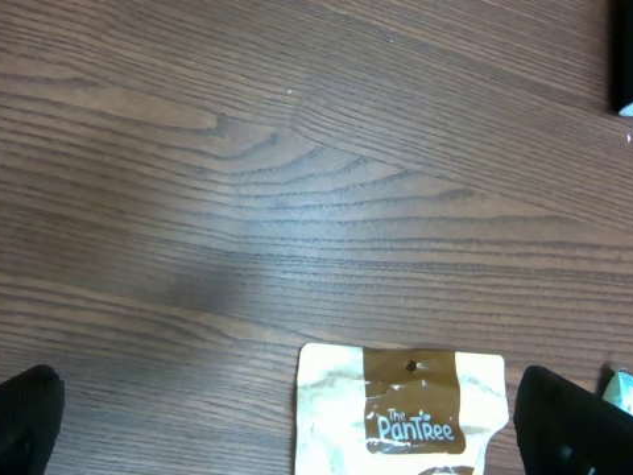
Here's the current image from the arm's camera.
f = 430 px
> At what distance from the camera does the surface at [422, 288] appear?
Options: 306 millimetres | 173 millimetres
306 millimetres
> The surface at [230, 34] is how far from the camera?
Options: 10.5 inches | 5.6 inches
10.5 inches
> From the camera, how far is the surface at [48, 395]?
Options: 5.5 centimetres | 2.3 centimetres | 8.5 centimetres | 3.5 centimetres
8.5 centimetres
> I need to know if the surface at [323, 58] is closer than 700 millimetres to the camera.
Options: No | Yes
Yes
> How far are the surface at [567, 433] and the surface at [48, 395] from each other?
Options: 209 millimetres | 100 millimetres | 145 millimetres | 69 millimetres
100 millimetres
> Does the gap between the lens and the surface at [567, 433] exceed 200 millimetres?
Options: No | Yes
No
